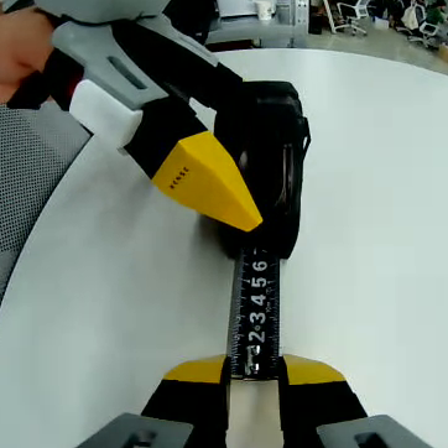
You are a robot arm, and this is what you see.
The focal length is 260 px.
Query: Looking at the ribbed black plastic tape measure, how wide is it? A rough figure will do.
Result: 1 inch
Query: From where this photo was taken, how far away is the ribbed black plastic tape measure?
[A] 2 inches
[B] 3 inches
[C] 5 inches
[D] 9 inches
Result: C
